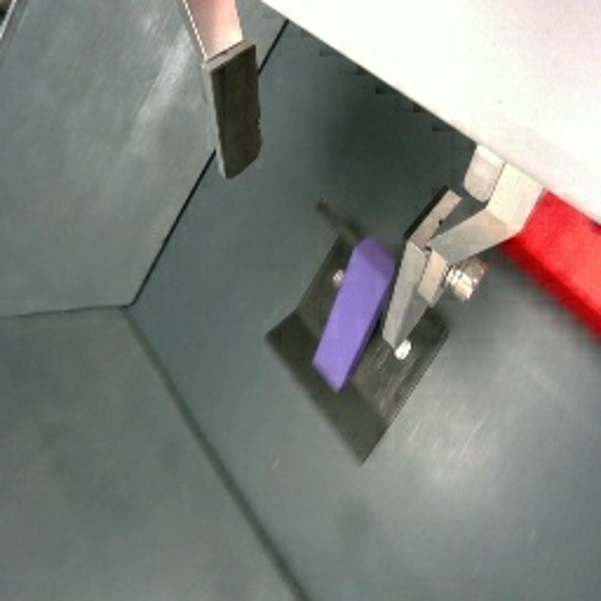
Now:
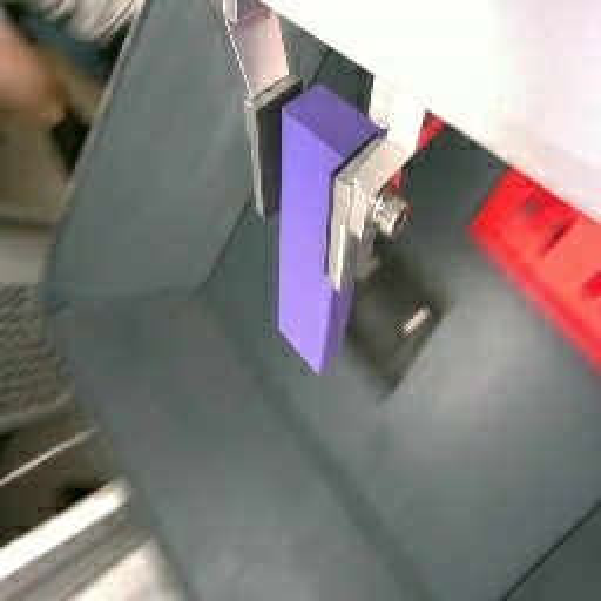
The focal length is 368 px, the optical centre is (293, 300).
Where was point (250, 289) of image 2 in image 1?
[187, 309]
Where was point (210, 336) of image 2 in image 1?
[132, 369]
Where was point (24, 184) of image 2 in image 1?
out of view
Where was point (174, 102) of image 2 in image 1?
[91, 57]
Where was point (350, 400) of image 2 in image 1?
[312, 459]
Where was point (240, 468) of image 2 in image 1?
[152, 556]
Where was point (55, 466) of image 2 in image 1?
out of view
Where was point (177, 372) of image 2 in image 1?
[79, 414]
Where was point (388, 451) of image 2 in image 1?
[363, 536]
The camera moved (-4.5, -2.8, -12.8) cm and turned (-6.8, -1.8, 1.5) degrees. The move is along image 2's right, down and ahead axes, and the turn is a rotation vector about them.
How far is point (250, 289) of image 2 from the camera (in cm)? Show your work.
Match in image 1: (187, 309)
Lens distortion: small
With the camera's turn undone = (187, 309) rotated by (6.8, 1.8, -1.5) degrees = (199, 268)
Shift in x = 199 − 250 = -51 px
Pixels from centre = 199 − 293 = -94 px
Depth = (focal length × move right − pixels from centre × move ahead) / shift = (368 × (-4.5) − (-94) × (-12.8)) / (-51) = (-1656 − 1203.2) / (-51) = -2859.2 / (-51) = 56.1 cm
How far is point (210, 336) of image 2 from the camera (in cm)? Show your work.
Match in image 1: (132, 369)
Lens distortion: small, but non-square pixels can throw off triangulation
Estimated depth ≈ 56.2 cm
